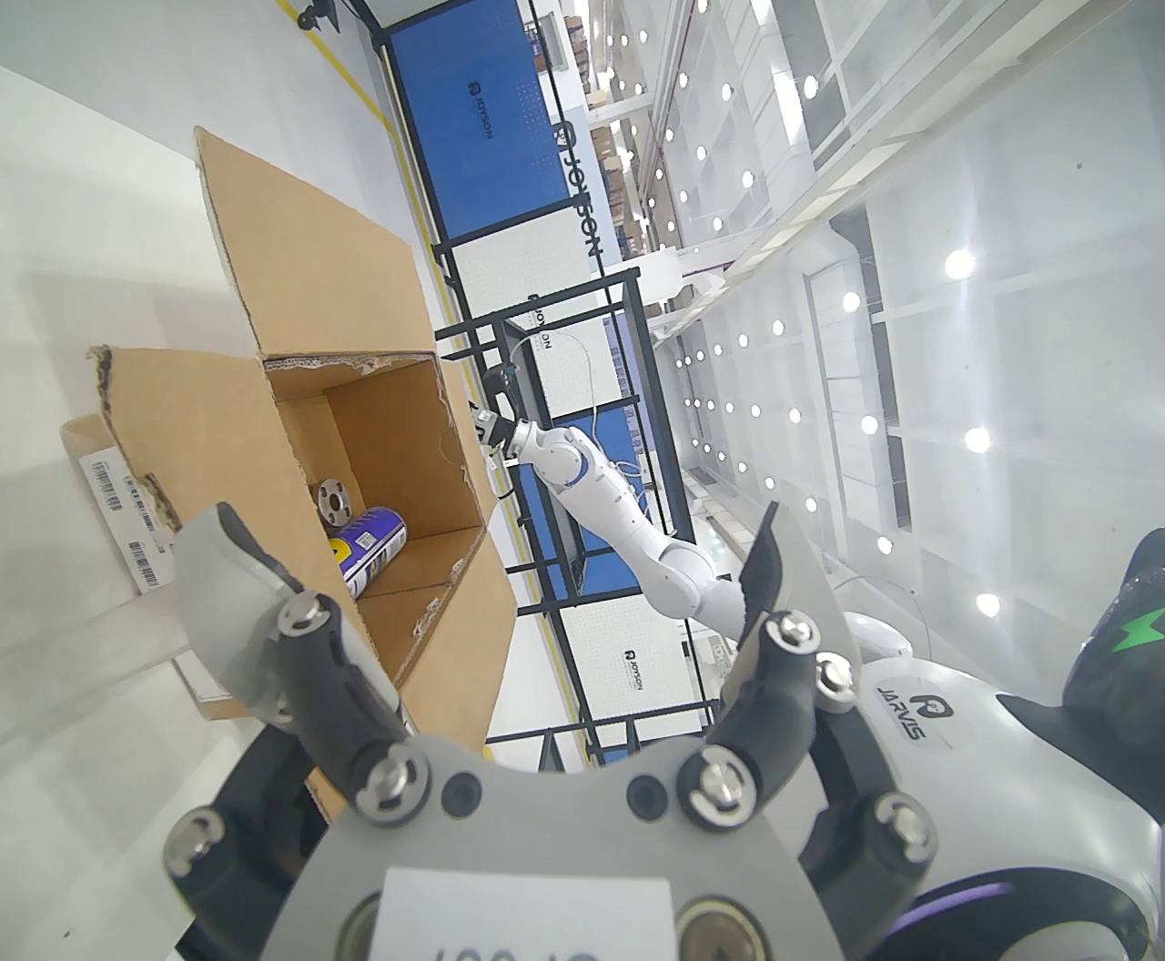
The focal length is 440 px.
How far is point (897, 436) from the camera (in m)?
4.34
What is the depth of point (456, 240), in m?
3.05
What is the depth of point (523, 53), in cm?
273.4
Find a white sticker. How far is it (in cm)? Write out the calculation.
Location: (143, 541)
Edge pixels: (99, 451), (164, 584)
Size in pixels = sqrt((164 - 99)^2 + (584 - 451)^2) = 148 px
Actual size: about 9.1 cm
Depth = focal length * actual size / size in pixels = 440 * 9.1 / 148 = 27.1 cm
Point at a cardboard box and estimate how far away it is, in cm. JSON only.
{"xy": [346, 328], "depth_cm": 32.9}
